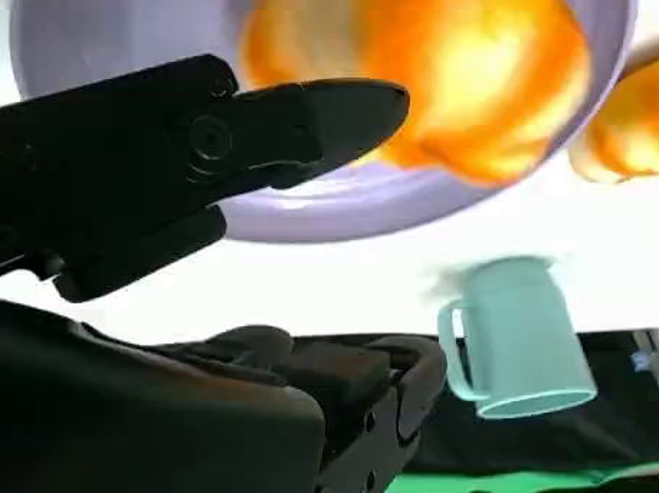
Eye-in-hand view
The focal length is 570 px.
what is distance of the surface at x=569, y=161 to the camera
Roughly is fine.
about 29 cm
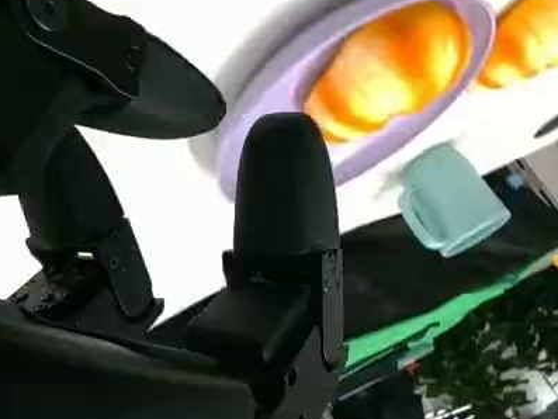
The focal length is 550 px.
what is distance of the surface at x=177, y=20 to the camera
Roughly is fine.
about 24 cm
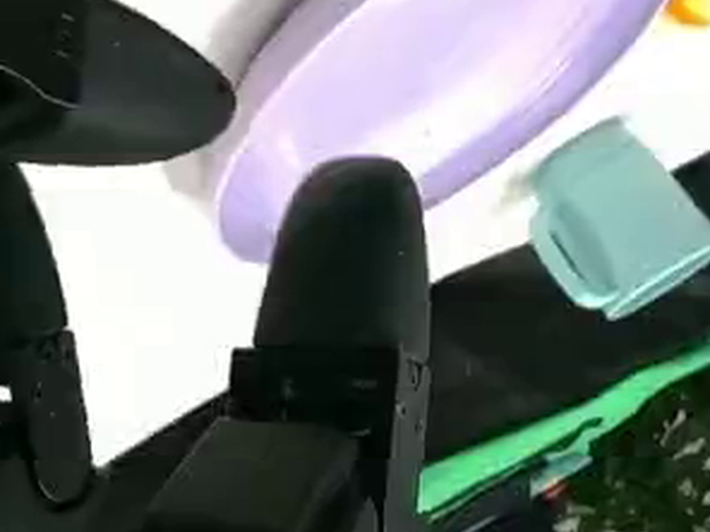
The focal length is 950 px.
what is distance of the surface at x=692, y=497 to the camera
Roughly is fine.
about 410 cm
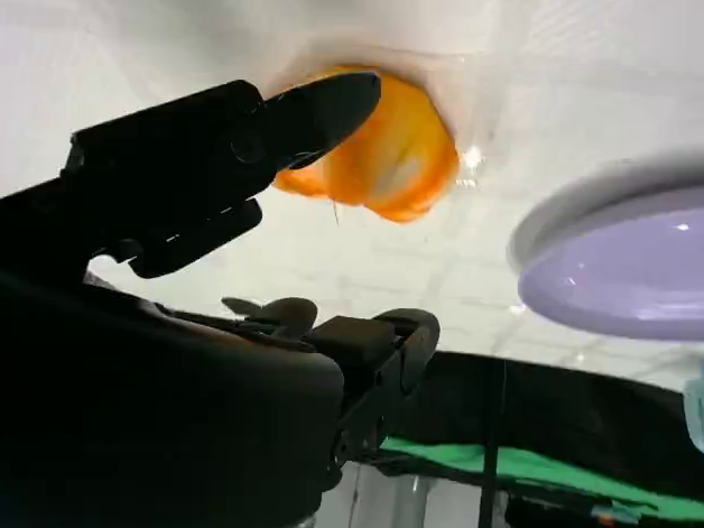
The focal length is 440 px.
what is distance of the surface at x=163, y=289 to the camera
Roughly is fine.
about 55 cm
